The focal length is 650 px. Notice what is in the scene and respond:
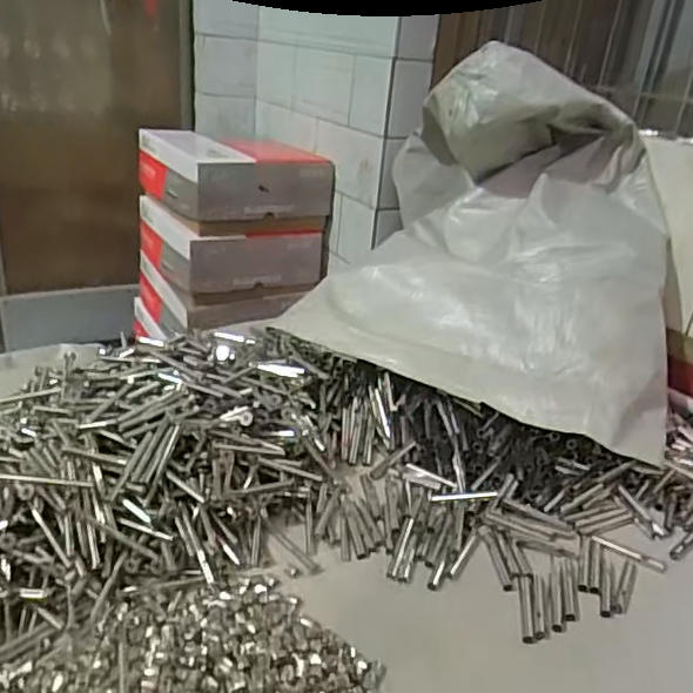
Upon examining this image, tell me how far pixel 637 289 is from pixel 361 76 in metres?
0.695

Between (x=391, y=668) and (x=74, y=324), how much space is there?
136.6 centimetres

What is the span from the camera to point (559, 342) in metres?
0.728

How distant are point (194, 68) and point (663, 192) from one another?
1.156m

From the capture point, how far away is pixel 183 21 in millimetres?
1497

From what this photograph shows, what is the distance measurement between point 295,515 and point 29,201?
1.249m

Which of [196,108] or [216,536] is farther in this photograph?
[196,108]

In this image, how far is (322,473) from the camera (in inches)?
26.59

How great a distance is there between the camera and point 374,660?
491 mm

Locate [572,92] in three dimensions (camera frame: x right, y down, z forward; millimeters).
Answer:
(262, -295, 755)

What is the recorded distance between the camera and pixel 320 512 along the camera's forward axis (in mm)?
624

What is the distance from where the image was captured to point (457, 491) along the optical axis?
2.153ft

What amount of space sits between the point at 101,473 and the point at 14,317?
1.201 metres

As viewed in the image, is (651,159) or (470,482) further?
(651,159)

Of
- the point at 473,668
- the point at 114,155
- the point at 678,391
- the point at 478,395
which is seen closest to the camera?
the point at 473,668

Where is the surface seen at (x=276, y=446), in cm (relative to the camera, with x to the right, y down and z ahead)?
(-7.0, 10.0, 65.0)

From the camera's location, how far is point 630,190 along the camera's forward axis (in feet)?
2.726

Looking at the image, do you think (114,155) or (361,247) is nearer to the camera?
(361,247)

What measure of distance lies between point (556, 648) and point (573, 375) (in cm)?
29.9

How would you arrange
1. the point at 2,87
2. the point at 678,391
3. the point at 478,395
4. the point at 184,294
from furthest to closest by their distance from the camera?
the point at 2,87
the point at 184,294
the point at 678,391
the point at 478,395

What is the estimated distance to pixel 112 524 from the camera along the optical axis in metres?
0.547

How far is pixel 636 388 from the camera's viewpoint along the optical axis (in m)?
0.696

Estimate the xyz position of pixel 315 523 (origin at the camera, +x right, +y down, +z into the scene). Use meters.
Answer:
(-0.029, 0.167, 0.615)
